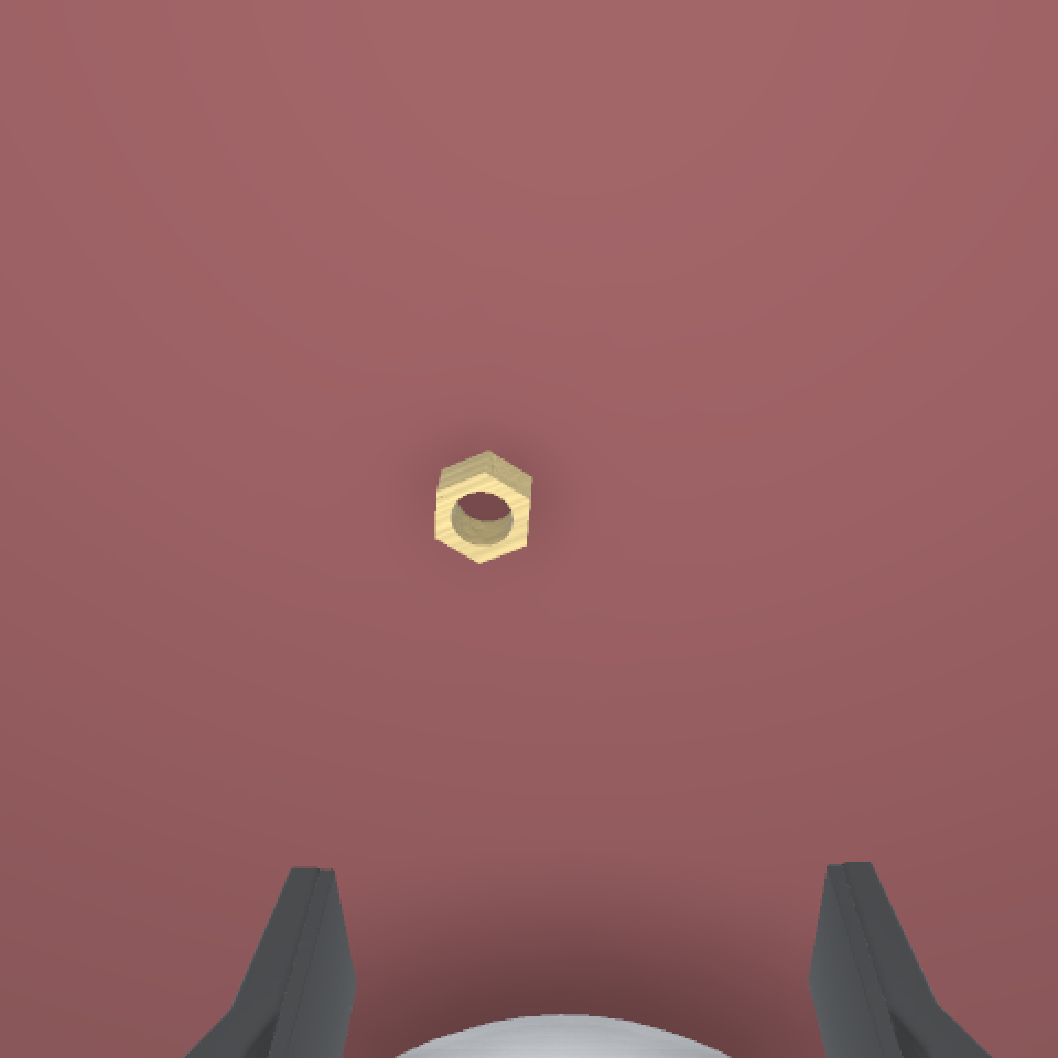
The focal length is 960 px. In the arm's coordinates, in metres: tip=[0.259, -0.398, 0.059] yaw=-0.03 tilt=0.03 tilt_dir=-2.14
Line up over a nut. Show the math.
Nut: pixel (474, 530)
Where the gripper would land: (580, 618)
Error right in the image ≈ -0.019 m
Error up in the image ≈ 0.021 m
Image right, in the arm's axes = (cos(yaw), sin(yaw)) = (cos(-0.03), sin(-0.03)) = (1.000, -0.030)
Image up, in the arm's axes = (-sin(yaw), cos(yaw)) = (0.030, 1.000)
Move = error right · image right + error up · image up = -0.019 · (1.000, -0.030) + 0.021 · (0.030, 1.000) = (-0.018, 0.022) m
Target = tip + move = (0.259, -0.398) + (-0.018, 0.022) = (0.241, -0.376) m
Length of the move = √((-0.018)² + 0.022²) = 0.028 m
Lined up before moving (within 0.02 m)? 0.028 ≥ 0.02, so no
